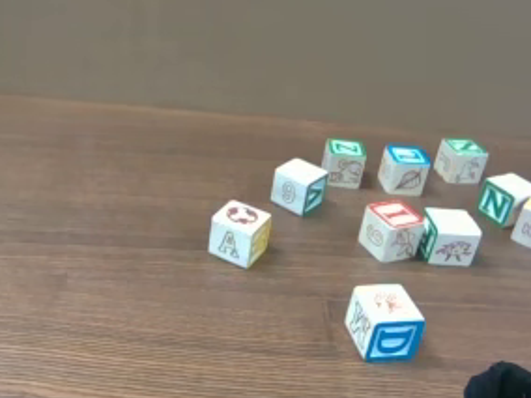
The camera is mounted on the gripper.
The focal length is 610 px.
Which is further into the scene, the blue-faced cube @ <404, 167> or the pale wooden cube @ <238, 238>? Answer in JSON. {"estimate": "blue-faced cube"}
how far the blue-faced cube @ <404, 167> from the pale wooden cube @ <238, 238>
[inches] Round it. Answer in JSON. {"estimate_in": 7}
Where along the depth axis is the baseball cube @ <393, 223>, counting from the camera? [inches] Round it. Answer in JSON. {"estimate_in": 16}
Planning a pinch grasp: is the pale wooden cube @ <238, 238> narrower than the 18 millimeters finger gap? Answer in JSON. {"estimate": false}
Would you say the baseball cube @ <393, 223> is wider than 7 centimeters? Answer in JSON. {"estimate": false}
